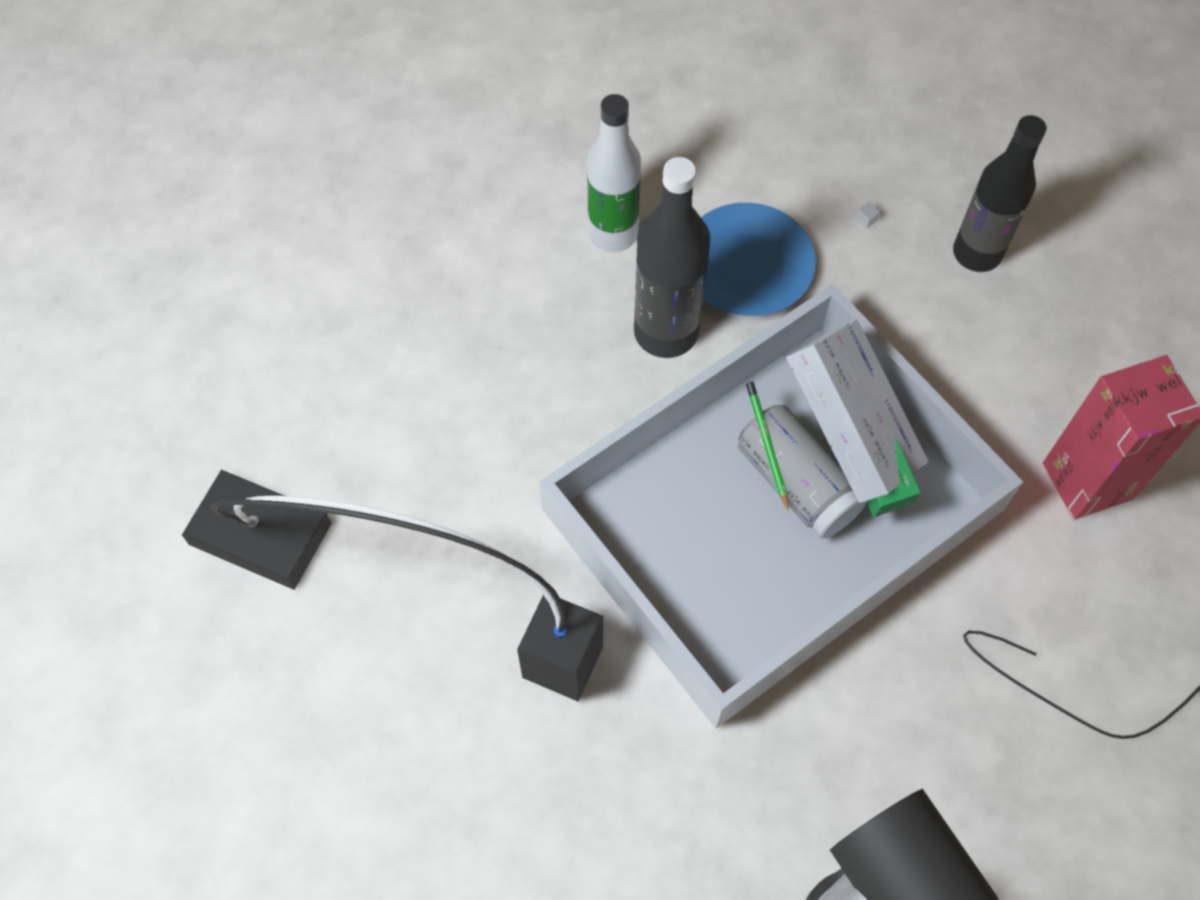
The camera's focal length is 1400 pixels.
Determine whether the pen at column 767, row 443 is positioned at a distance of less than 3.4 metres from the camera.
Yes.
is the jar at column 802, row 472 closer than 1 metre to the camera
No.
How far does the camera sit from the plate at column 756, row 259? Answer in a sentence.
The range from the camera to the plate at column 756, row 259 is 1.65 metres.
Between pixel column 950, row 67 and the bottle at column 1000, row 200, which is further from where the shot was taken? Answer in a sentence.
Looking at the bottle at column 1000, row 200 and pixel column 950, row 67, the one further back is pixel column 950, row 67.
